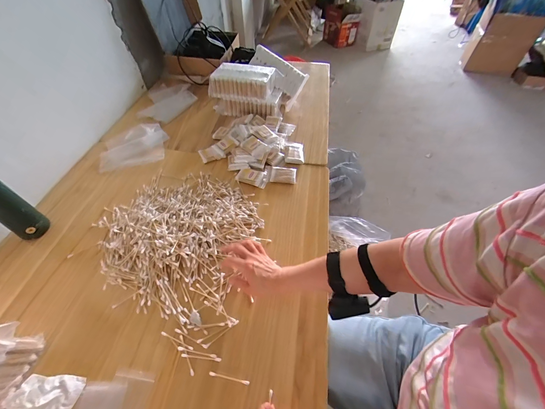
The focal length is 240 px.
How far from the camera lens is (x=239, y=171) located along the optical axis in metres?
0.768

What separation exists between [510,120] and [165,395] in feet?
8.102

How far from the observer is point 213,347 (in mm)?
481

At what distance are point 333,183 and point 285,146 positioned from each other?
19.71 inches

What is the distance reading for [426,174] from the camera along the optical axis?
1.578 m

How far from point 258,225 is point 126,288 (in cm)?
34.0

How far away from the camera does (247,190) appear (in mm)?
763

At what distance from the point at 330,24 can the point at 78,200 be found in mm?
2615

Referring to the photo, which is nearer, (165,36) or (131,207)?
(131,207)

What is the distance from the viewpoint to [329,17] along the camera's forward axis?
2306 millimetres

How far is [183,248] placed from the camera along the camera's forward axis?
1.908 feet

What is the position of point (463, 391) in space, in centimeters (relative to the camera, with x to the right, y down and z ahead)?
(16.0, 15.7, 20.6)

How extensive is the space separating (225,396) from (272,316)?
0.160 metres

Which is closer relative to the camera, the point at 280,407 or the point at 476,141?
the point at 280,407

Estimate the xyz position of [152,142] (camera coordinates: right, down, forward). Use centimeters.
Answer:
(-42.4, -21.7, 86.3)

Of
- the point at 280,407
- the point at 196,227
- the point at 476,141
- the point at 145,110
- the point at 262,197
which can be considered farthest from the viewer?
the point at 476,141

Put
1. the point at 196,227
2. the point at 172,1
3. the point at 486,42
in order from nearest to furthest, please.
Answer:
the point at 196,227 → the point at 172,1 → the point at 486,42

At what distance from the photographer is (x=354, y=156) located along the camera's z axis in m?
1.485

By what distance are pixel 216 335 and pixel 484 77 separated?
2641 mm

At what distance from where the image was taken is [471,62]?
1983 mm

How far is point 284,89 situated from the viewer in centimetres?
100.1

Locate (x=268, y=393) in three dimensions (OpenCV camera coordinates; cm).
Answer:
(-0.7, 33.8, 43.9)

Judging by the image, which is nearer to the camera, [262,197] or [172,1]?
[262,197]
